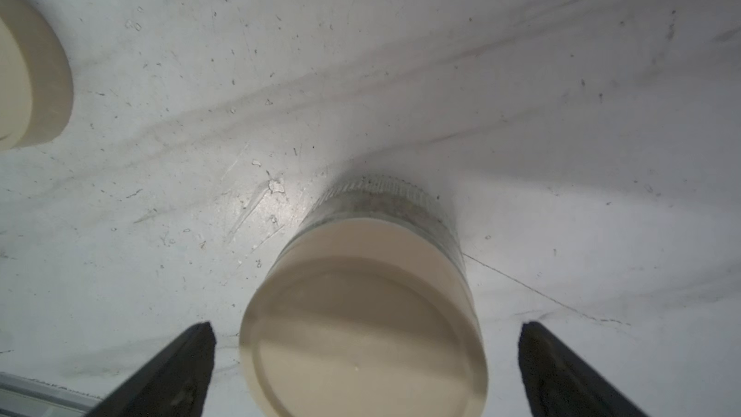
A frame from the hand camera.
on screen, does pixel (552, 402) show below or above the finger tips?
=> Pixel (552, 402) appears below the finger tips in the photo.
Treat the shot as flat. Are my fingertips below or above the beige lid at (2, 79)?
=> In the shot, the fingertips are below the beige lid at (2, 79).
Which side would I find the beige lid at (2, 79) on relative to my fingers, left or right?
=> For the beige lid at (2, 79), it's left.
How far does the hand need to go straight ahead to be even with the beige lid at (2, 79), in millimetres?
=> It's 94 millimetres.
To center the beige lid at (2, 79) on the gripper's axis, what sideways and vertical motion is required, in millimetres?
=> Shift 184 millimetres to the left and 54 millimetres up.
